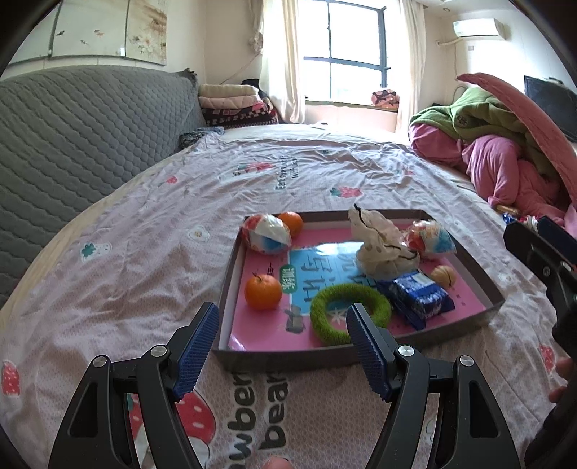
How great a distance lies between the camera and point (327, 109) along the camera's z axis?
93.79 inches

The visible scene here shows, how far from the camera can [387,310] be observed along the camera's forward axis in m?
0.18

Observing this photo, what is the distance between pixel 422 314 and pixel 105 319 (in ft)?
1.12

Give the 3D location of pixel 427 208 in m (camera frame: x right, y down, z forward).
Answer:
(0.302, -0.083, 0.400)

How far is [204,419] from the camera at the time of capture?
0.12m

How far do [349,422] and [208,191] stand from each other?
479mm

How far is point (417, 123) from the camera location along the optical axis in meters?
0.82

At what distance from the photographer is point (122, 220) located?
381 mm

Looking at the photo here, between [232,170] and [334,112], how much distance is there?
2488 mm

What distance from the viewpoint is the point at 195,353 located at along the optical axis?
7.9 cm

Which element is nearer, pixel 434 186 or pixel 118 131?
pixel 434 186

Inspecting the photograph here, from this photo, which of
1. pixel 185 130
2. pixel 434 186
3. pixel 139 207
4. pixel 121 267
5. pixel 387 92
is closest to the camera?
pixel 121 267

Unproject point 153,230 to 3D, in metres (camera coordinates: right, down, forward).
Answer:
(-0.232, -0.030, 0.341)

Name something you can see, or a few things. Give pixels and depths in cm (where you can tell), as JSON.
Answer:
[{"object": "green ring", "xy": [322, 305]}, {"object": "bed", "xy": [144, 252], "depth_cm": 29.2}]

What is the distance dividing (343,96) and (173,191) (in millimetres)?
3362

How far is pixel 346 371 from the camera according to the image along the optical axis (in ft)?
0.52

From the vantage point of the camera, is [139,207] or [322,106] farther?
[322,106]

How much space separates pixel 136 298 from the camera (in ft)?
0.74
